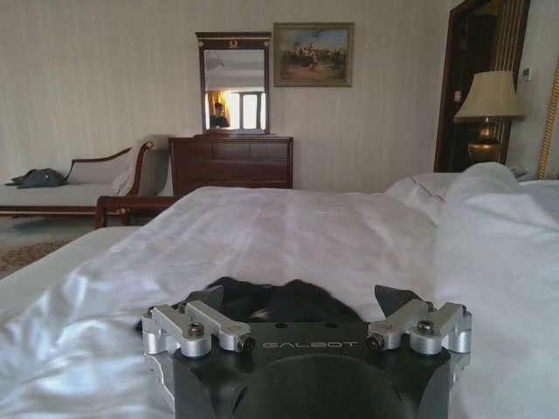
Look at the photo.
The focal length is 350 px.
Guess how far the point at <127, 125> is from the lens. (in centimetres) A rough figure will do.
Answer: 357 centimetres
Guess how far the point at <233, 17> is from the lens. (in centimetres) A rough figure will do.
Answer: 334 centimetres
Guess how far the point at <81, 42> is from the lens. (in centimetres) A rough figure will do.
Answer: 339 centimetres
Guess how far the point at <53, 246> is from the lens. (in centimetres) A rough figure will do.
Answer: 277 centimetres
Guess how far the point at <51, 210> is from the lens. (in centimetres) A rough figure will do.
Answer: 304 centimetres
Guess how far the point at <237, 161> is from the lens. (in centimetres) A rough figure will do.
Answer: 322 centimetres
